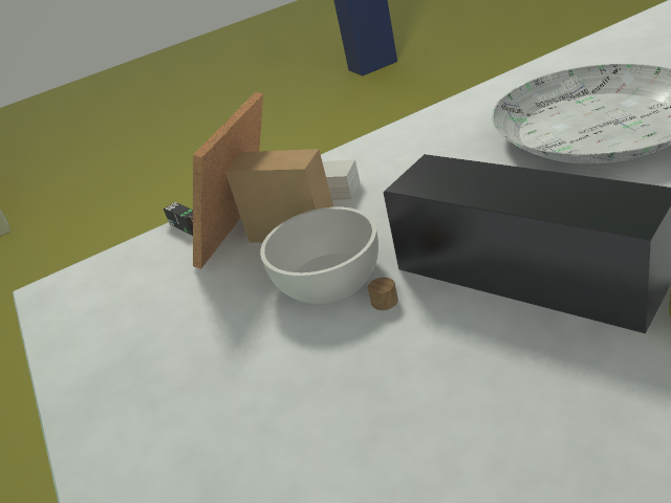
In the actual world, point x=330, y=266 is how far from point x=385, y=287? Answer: 94 mm
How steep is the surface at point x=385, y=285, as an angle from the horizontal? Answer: 1 degree
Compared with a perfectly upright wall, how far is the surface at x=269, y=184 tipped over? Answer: 0 degrees
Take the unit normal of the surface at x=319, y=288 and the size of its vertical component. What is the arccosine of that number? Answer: 81 degrees
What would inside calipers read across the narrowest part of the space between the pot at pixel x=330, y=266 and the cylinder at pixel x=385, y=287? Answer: 9 mm
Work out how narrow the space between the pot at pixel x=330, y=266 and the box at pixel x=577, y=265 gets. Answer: 14 mm
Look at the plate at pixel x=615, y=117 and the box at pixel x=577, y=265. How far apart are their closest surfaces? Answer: 133 mm
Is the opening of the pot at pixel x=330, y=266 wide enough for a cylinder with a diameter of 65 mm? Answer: yes
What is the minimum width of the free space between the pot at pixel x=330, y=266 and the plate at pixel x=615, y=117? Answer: 211 mm
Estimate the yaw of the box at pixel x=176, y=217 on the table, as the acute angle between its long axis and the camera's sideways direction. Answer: 46 degrees
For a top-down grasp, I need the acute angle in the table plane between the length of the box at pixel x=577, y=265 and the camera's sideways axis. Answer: 37 degrees
